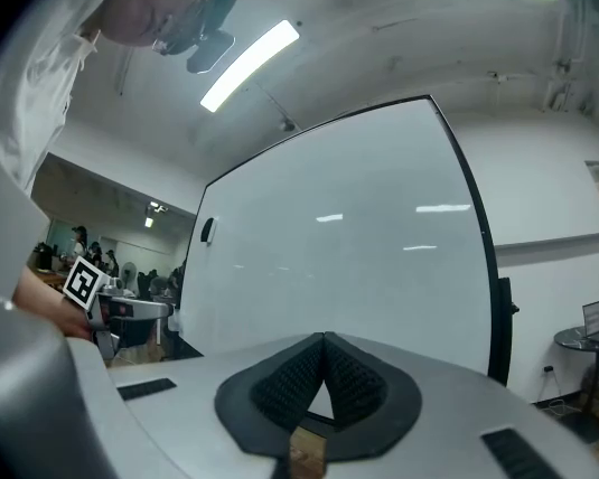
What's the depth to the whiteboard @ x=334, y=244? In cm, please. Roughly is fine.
40 cm

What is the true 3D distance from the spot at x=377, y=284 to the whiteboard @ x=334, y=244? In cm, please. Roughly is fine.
14 cm

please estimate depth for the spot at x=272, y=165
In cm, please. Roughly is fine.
68 cm

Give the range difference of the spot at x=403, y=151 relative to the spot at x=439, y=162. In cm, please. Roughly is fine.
6 cm

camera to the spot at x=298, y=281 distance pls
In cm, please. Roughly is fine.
43 cm

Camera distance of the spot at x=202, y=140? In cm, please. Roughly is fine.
264 cm

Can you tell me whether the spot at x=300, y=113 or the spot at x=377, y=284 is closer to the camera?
The spot at x=377, y=284

